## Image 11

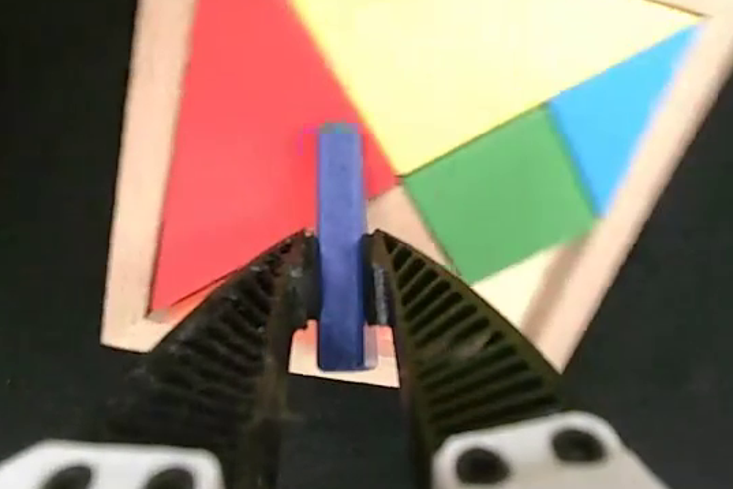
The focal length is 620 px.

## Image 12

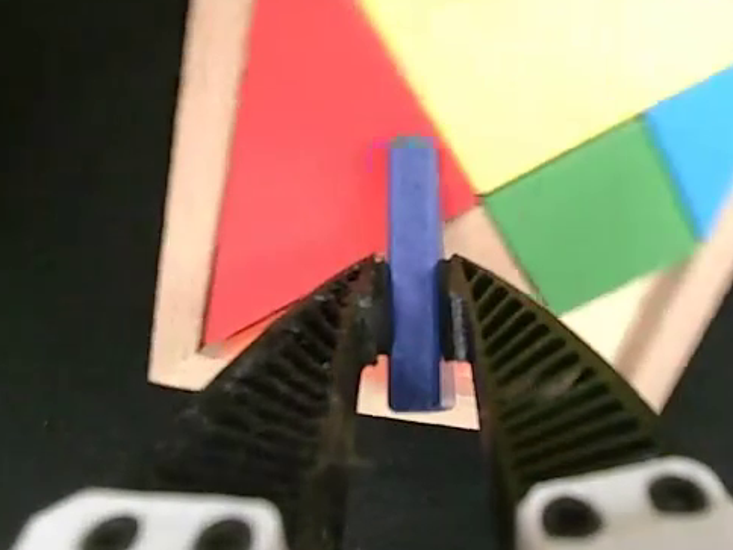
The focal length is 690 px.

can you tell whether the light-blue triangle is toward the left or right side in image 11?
right
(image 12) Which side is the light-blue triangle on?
right
